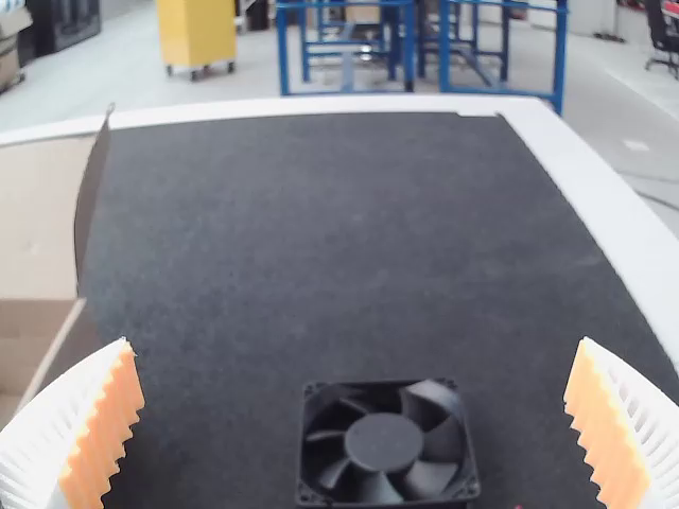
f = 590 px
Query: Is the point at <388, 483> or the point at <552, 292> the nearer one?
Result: The point at <388, 483>.
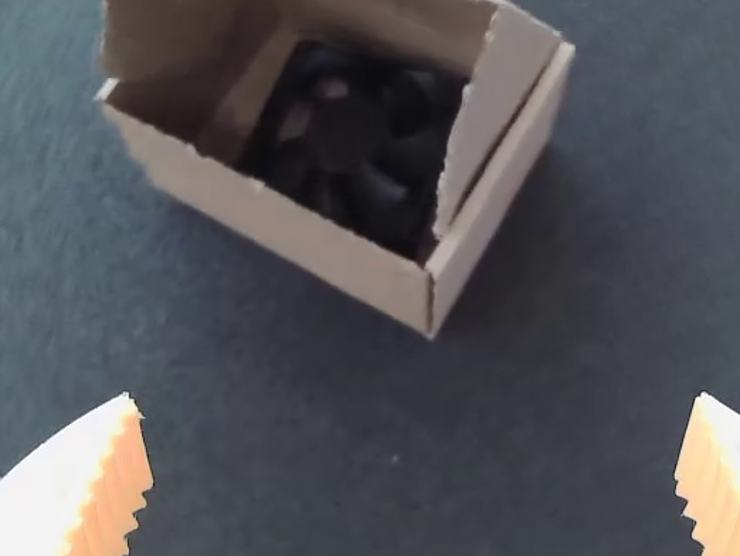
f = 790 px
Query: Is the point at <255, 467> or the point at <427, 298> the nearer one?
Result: The point at <427, 298>.
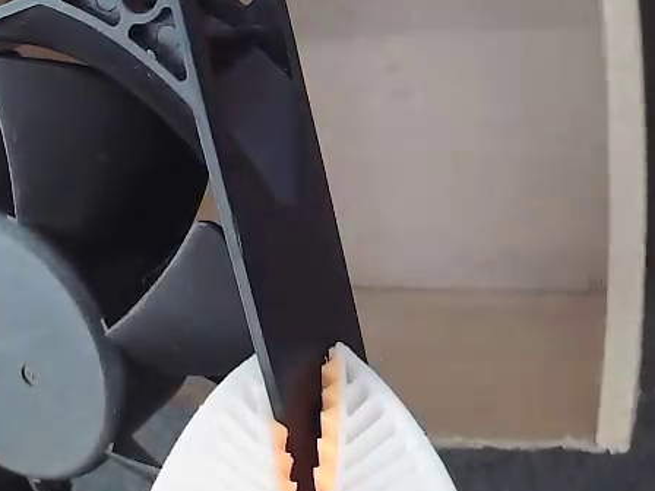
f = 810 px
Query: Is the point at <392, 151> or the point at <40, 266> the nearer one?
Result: The point at <40, 266>.
